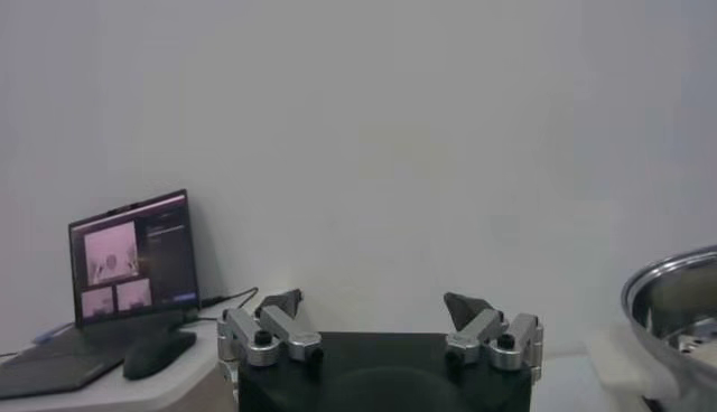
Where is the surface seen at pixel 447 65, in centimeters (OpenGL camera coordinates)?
(15.1, 24.6, -63.6)

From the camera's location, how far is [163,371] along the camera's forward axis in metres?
0.498

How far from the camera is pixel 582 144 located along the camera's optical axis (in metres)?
0.590

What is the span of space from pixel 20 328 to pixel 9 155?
472 millimetres

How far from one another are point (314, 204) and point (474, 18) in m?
0.436

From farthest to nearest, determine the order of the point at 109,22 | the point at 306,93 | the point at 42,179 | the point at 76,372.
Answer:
the point at 42,179, the point at 109,22, the point at 306,93, the point at 76,372

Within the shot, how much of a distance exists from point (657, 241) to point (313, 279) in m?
0.596

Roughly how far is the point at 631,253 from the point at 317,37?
65.9 cm

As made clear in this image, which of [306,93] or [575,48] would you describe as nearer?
[575,48]

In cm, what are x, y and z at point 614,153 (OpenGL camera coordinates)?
(40.3, 8.5, -57.9)

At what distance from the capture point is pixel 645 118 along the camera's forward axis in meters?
0.563

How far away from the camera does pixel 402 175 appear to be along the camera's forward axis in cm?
67.7

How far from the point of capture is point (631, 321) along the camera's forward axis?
0.297 meters

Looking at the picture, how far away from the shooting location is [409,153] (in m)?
0.669

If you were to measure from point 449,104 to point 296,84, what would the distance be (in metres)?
0.297

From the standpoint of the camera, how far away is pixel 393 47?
0.658 meters

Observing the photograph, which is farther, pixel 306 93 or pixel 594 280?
pixel 306 93

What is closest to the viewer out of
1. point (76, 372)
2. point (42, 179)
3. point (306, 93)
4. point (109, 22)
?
point (76, 372)

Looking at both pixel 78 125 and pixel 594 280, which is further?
pixel 78 125

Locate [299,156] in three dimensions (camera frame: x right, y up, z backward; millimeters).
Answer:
(-120, 102, -729)

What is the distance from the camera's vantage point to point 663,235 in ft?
1.876

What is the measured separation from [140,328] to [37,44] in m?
0.743

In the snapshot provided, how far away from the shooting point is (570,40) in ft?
1.900
